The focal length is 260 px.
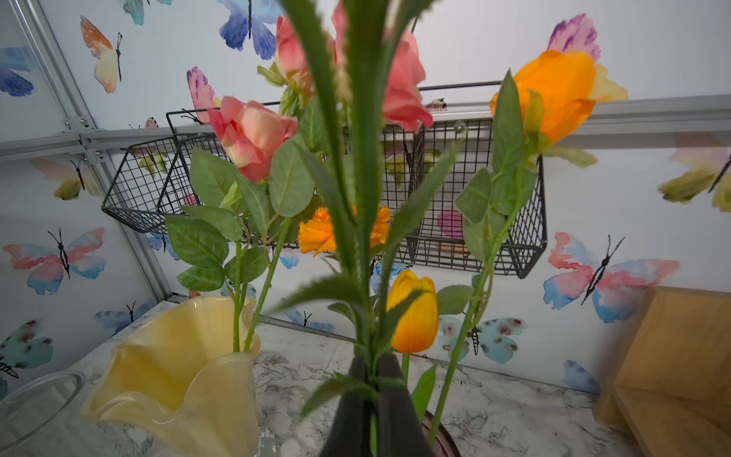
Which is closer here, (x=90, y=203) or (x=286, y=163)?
(x=286, y=163)

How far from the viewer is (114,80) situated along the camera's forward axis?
49.3 centimetres

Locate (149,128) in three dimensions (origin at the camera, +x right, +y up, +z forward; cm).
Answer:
(-42.1, 17.7, 49.1)

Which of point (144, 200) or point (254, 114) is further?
point (144, 200)

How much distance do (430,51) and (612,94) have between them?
0.216 metres

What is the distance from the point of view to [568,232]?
357 millimetres

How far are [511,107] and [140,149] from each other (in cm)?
69.8

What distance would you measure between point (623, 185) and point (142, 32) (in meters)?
0.765

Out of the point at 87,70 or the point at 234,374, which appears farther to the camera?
the point at 87,70

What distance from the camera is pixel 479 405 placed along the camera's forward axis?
1.337 feet

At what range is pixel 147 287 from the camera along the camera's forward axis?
700 mm

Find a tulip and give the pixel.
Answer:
(414,313)

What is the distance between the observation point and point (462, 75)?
332 mm

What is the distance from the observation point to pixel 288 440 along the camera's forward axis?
38.0 cm

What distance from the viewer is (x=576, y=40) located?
11.31 inches

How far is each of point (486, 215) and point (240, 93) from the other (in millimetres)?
443

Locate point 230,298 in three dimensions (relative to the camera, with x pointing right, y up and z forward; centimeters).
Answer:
(-16.5, -8.0, 30.7)

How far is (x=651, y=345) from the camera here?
0.309 metres
